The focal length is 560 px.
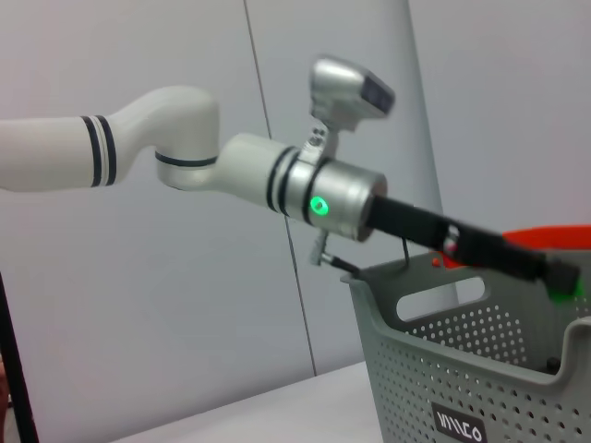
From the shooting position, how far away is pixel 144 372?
2.579 ft

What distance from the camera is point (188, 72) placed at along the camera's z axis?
30.99 inches

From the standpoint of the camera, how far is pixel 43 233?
0.74m

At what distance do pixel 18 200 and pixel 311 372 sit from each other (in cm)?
48.4

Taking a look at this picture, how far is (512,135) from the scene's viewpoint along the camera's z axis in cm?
74.9

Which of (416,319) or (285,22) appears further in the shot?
(285,22)

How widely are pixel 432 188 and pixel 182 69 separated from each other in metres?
0.44

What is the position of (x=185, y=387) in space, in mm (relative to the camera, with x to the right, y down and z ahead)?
(-167, 235, 807)

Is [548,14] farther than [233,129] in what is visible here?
No

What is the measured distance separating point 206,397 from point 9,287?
0.31 m

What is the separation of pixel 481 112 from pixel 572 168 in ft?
0.53

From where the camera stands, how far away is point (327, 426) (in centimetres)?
66.4

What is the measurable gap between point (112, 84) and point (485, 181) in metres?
0.54

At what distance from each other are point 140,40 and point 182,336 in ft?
1.36

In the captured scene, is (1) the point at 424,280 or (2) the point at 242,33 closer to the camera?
(1) the point at 424,280

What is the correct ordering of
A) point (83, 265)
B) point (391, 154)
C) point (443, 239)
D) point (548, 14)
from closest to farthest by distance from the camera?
point (443, 239)
point (548, 14)
point (83, 265)
point (391, 154)

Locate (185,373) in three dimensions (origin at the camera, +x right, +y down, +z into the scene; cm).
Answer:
(-16.7, 21.6, 80.7)

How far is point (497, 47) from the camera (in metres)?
0.74

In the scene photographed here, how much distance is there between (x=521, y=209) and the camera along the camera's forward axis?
76.2cm

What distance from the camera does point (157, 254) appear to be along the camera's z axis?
2.582 ft

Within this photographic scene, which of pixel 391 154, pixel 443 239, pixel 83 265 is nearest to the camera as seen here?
pixel 443 239

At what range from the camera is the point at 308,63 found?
84.8 cm

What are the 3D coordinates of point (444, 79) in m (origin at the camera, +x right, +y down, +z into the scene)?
(0.214, -0.215, 0.842)
